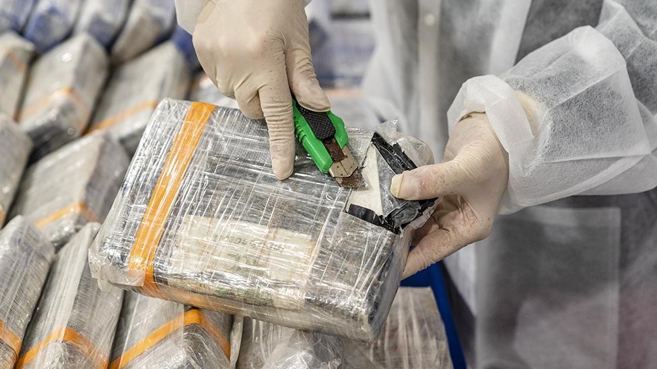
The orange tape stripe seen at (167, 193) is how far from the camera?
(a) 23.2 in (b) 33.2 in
(a)
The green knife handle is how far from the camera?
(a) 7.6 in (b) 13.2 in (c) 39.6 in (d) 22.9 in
(d)
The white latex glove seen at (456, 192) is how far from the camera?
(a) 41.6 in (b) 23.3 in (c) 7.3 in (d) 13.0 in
(b)
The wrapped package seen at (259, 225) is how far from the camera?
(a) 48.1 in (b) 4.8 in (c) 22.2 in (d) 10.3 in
(c)
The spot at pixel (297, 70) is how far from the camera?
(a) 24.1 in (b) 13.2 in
(a)
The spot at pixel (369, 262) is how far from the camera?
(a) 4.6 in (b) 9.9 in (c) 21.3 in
(c)
